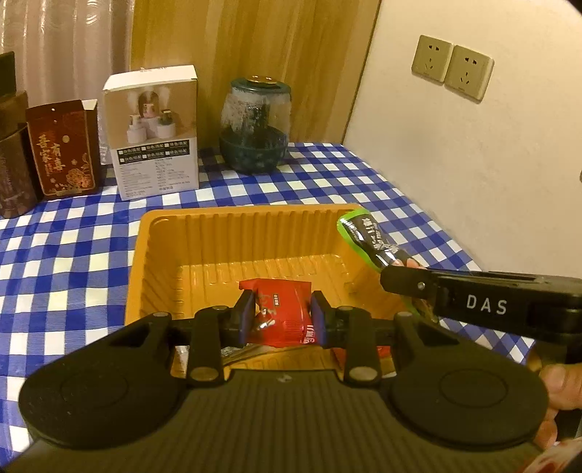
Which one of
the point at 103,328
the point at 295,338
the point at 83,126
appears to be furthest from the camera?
the point at 83,126

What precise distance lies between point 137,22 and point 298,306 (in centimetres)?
48.4

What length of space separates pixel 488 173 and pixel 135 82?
1.818 ft

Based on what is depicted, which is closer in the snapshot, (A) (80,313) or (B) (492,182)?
(A) (80,313)

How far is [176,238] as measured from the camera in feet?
0.94

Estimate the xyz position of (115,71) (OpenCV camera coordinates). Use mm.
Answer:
(-766, -718, 903)

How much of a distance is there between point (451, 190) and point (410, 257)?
0.34 metres

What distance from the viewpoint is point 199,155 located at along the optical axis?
506mm

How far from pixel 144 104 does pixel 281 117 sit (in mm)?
223

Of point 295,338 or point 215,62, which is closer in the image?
point 295,338

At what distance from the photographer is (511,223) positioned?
328 millimetres

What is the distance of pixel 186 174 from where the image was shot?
397 mm

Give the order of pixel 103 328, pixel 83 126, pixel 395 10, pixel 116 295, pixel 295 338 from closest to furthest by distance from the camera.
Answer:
pixel 295 338 → pixel 103 328 → pixel 116 295 → pixel 83 126 → pixel 395 10

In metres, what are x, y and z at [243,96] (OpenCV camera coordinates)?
(-0.063, -0.209, 0.388)

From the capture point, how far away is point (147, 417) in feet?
0.14

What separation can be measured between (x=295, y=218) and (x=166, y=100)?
23.1cm

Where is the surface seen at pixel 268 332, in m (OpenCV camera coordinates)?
(-0.008, 0.053, 0.133)

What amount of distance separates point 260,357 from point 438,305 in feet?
0.59

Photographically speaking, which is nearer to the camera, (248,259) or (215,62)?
(248,259)

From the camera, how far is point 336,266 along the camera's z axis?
1.136 ft

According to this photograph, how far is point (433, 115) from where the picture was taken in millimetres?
429

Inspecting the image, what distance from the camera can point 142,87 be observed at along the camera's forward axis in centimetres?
28.0

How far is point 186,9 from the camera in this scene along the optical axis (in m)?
0.32
